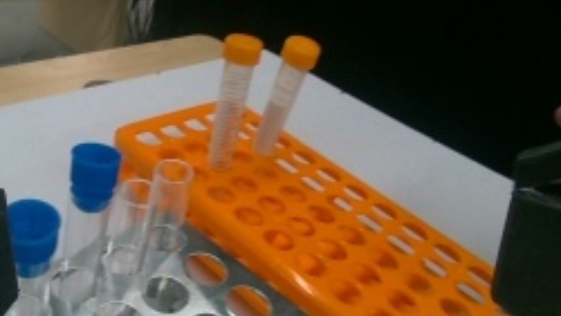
Prompt: From this vantage point, how far off is the surface at (445, 75)?
Response: 1.149 m

Prompt: Compare the depth of the surface at (313, 28) and the surface at (30, 124); which is closer to the camera?
Response: the surface at (30, 124)

Prompt: Hey, which is nearer the camera, the surface at (77, 84) or the surface at (308, 292)?
Response: the surface at (308, 292)

Prompt: Which would the camera see as farther away: the surface at (97, 220) or the surface at (369, 308)?
Response: the surface at (369, 308)

Prompt: What is the Euclidean distance between the surface at (445, 75) and the surface at (308, 292)?
Response: 0.996 m

